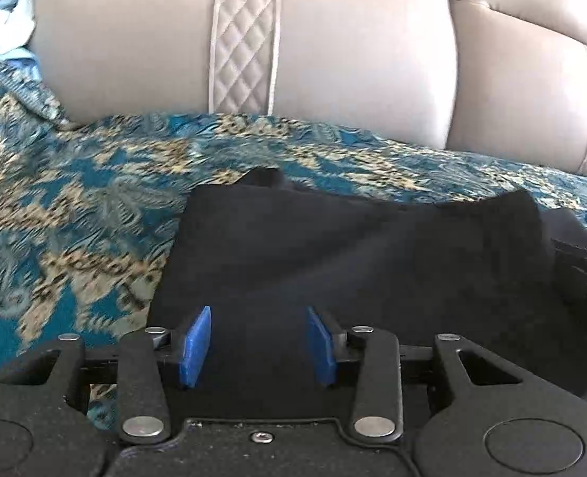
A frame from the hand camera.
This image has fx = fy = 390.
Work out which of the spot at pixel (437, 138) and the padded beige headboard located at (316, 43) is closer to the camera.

The padded beige headboard located at (316, 43), I think.

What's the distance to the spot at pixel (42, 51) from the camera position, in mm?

It's roughly 481mm from the lens.

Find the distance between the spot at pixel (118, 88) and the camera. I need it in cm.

I'd estimate 50.7cm.

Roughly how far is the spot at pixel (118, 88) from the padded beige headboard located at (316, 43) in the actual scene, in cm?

Just about 29.7cm.

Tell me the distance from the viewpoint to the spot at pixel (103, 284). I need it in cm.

That's 24.0cm.

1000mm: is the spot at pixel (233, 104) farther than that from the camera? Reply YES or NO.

NO.

